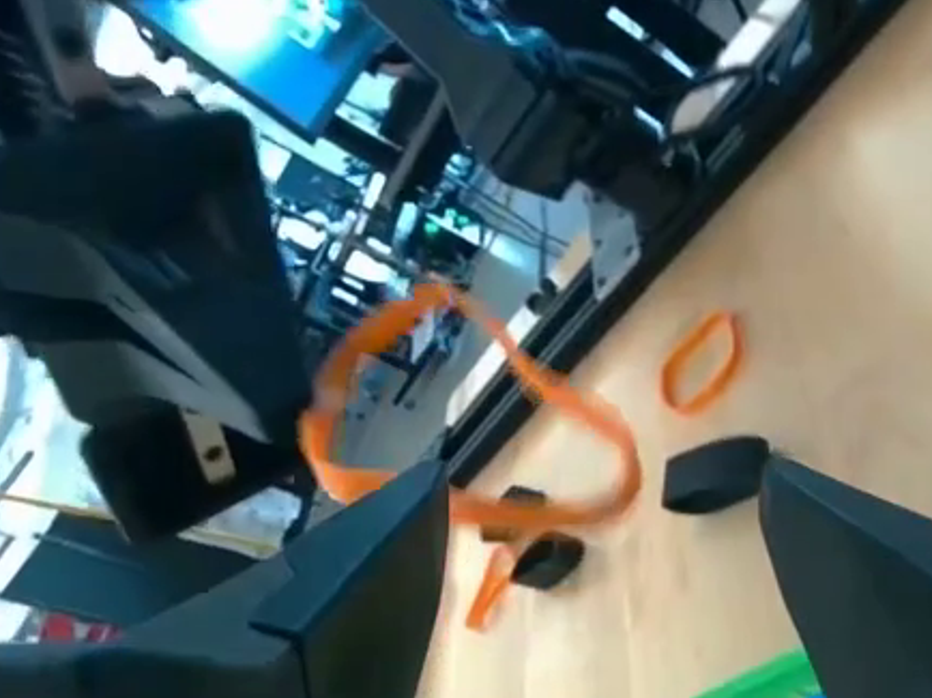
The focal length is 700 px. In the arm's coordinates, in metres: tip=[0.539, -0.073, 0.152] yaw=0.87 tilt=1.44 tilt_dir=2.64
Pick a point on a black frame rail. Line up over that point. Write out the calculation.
Black frame rail: at (840, 13)
Where the gripper would land: right of the image
Error right in the image ≈ 0.102 m (as if seen from straight overhead; perspective puts the point's pixel left of the landing spot)
Error up in the image ≈ 0.333 m
Image right, in the arm's axes = (cos(yaw), sin(yaw)) = (cos(0.87), sin(0.87)) = (0.645, 0.764)
Image up, in the arm's axes = (-sin(yaw), cos(yaw)) = (-0.764, 0.645)
Move = error right × image right + error up × image up = 0.102 × (0.645, 0.764) + 0.333 × (-0.764, 0.645) = (-0.189, 0.293) m
Target = tip + move = (0.539, -0.073) + (-0.189, 0.293) = (0.350, 0.220) m
Length of the move = √((-0.189)² + 0.293²) = 0.349 m
Lined up to begin with (within 0.02 m)? 0.349 ≥ 0.02, so no
